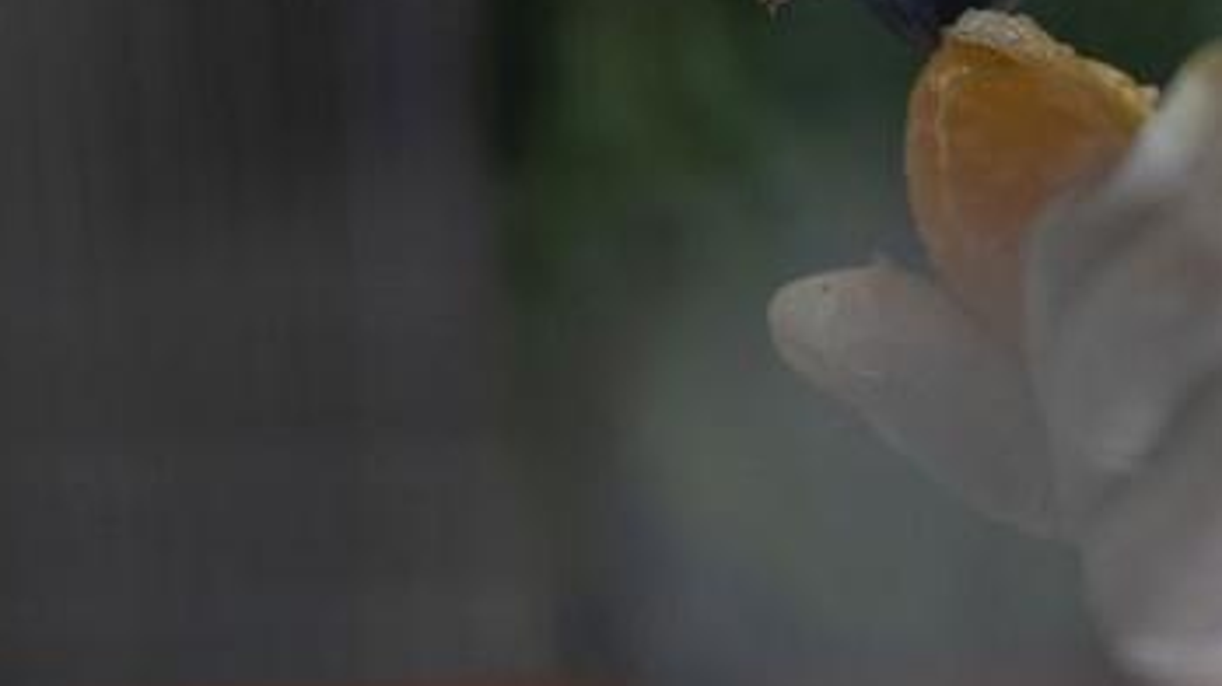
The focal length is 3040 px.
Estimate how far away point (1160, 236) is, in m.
0.255
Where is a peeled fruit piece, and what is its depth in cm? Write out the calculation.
Location: (1006, 148)
Opposite edges: (957, 299), (1045, 33)
Span in the image = sqrt((1045 - 957)^2 + (299 - 33)^2) = 280 px
True span: about 2.6 cm
Distance from the camera = focal length * true span / span in the image = 3040 * 2.6 / 280 = 28.2 cm
